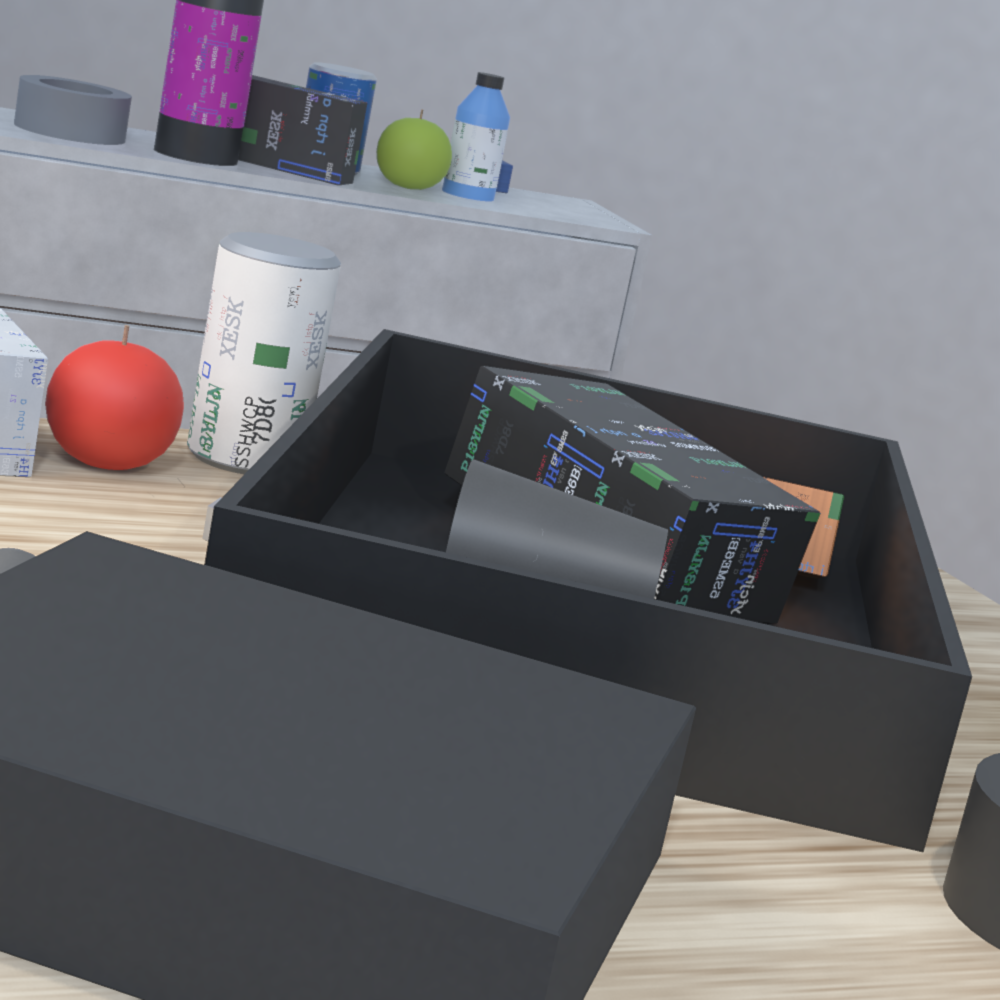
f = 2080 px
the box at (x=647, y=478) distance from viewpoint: 99.7 cm.
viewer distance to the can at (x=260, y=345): 110.5 cm.
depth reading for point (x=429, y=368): 119.4 cm.
